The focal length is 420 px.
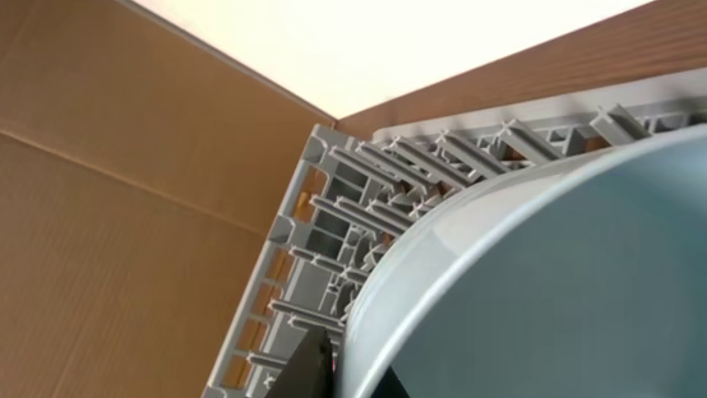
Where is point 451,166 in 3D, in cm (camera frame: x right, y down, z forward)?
(7.9, -2.6, 34.3)

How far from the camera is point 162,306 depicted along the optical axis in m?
0.55

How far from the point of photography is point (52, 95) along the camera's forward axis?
48.5 centimetres

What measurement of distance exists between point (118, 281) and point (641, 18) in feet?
1.97

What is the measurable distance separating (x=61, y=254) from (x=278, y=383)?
1.786 feet

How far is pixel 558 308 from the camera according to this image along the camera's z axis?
0.11 metres

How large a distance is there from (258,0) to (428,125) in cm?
23.8

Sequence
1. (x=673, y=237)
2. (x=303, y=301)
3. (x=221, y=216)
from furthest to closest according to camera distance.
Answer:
(x=221, y=216) → (x=303, y=301) → (x=673, y=237)

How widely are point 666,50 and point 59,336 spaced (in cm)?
65.4

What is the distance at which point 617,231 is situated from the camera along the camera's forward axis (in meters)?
0.11

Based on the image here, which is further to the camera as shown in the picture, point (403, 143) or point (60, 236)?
point (60, 236)

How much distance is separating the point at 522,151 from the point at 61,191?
516mm

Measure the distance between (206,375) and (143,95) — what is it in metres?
0.39

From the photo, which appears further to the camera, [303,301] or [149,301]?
[149,301]

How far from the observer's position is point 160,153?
54.7cm

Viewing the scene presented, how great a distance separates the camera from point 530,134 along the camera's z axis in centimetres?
23.2

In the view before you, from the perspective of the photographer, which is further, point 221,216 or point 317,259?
point 221,216

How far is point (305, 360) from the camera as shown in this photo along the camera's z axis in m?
0.07

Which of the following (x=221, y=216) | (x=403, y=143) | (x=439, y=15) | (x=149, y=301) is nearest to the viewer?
(x=403, y=143)

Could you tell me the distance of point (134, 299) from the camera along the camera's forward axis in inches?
20.78

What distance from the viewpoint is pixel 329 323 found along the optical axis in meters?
0.41

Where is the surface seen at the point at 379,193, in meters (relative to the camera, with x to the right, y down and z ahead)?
(0.028, -0.006, 0.454)

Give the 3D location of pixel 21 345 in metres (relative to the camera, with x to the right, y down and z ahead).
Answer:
(-0.389, 0.171, 0.465)
